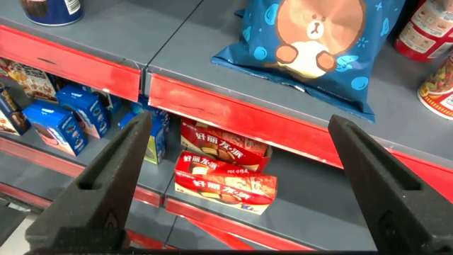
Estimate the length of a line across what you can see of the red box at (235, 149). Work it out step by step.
Actual span ≈ 24.8 cm
Opposite edges: (181, 130), (268, 161)
Span in the image = √((268 - 181)² + (161 - 130)²) = 92 px
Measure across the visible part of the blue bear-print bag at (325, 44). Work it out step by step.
Actual span ≈ 15.0 cm
Opposite edges: (242, 23), (375, 57)
Span in the image = √((375 - 242)² + (57 - 23)²) = 137 px
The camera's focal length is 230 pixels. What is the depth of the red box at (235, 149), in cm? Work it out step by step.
Depth = focal length · actual span / span in the image = 230 · 24.8 / 92 = 62.0 cm
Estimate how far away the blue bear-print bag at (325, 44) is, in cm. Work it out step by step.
Depth = focal length · actual span / span in the image = 230 · 15.0 / 137 = 25.2 cm
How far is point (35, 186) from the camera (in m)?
0.789
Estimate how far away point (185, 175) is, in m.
0.527
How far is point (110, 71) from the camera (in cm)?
28.0
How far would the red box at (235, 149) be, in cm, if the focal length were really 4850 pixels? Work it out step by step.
Depth = focal length · actual span / span in the image = 4850 · 24.8 / 92 = 1307.4 cm
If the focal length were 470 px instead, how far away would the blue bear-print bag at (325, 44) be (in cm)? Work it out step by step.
Depth = focal length · actual span / span in the image = 470 · 15.0 / 137 = 51.5 cm
